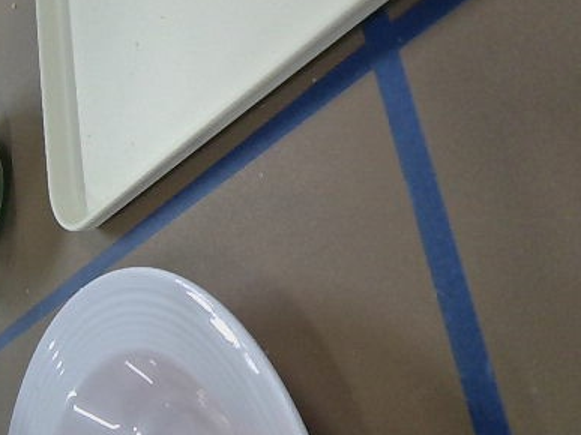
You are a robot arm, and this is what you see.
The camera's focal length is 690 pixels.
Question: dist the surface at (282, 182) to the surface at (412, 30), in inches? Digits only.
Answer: 2.6

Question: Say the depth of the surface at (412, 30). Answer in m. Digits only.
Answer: 0.207

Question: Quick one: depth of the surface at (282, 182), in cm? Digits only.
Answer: 24.2

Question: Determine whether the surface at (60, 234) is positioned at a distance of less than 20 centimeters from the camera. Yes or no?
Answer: No.

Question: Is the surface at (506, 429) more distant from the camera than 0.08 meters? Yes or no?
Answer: Yes.

